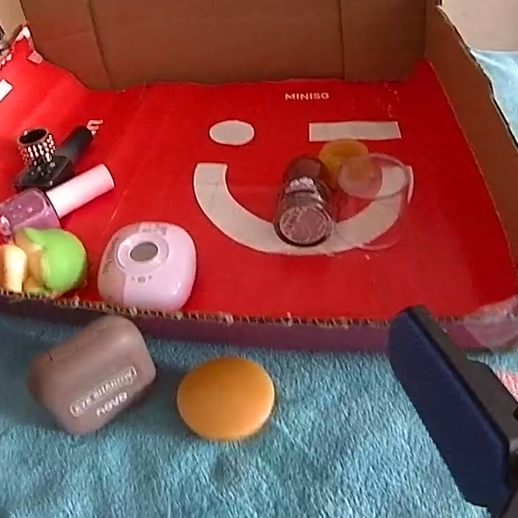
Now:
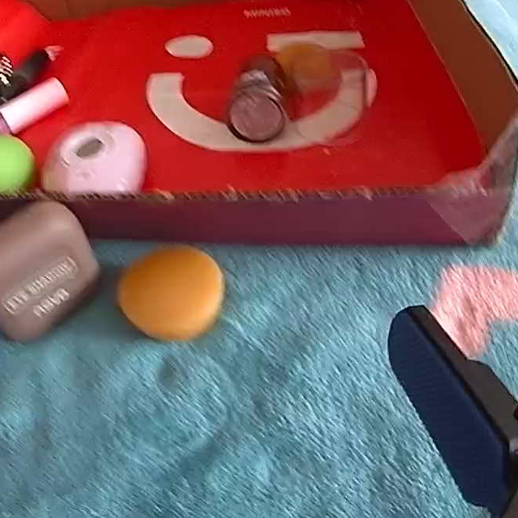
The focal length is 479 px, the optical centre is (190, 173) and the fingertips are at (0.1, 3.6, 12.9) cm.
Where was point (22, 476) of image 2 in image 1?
out of view
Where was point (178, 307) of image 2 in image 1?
[232, 415]
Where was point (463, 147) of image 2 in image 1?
[496, 268]
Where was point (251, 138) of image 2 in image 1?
[296, 242]
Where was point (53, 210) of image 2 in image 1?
[119, 326]
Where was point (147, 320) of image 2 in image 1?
[203, 425]
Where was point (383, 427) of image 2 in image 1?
out of view
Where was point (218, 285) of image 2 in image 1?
[268, 395]
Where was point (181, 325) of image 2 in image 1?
[234, 431]
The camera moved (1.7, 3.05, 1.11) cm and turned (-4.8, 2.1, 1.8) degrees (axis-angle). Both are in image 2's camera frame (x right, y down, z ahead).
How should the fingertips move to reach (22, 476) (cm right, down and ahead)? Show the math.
In image 1: out of view, so can't triangulate
Depth by eye ≈ 13.1 cm
Right of the camera ≈ -5.7 cm
Down from the camera ≈ 10.2 cm
From the fingertips = (right, down, depth) − fingertips = (-5.7, 10.2, 13.1) − (0.1, 3.6, 12.9) = (-5.8, 6.6, 0.2) cm
Is that point where the fingertips would close? no
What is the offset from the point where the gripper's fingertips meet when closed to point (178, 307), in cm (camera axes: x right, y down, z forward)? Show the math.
In image 1: (232, 415)
Lens distortion: too large to triangulate
Depth by eye ≈ 15.7 cm
Right of the camera = (x − centre x) × depth ÷ focal length = (178 − 190) × 15.7 ÷ 479 = -0.4 cm
Down from the camera = (y − centre y) × depth ÷ focal length = (307 − 173) × 15.7 ÷ 479 = 4.4 cm
From the fingertips = (right, down, depth) − fingertips = (-0.4, 4.4, 15.7) − (0.1, 3.6, 12.9) = (-0.5, 0.8, 2.8) cm
Is that point where the fingertips would close? no
